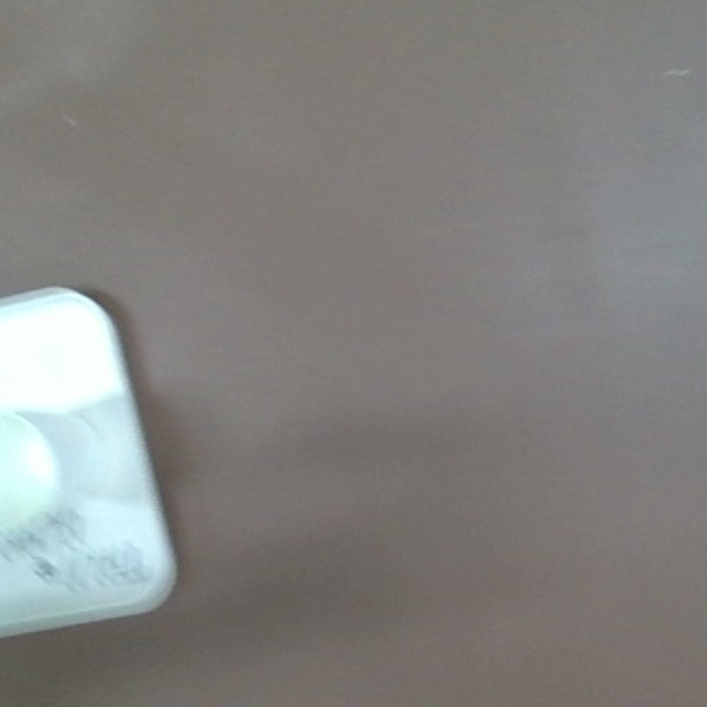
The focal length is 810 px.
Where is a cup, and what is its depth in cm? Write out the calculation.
Pixel: (9, 466)
Opposite edges: (16, 411), (16, 528)
Size in pixels = 528 - 411 = 117 px
Actual size ~ 7.3 cm
Distance = focal length * actual size / size in pixels = 810 * 7.3 / 117 = 50.5 cm
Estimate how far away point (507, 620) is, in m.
0.54
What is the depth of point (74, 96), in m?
0.52
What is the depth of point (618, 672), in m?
0.54
